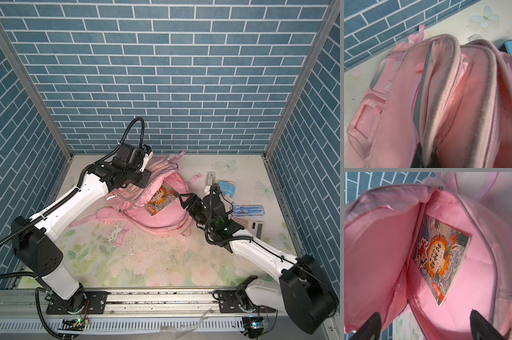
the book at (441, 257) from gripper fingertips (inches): 5.4
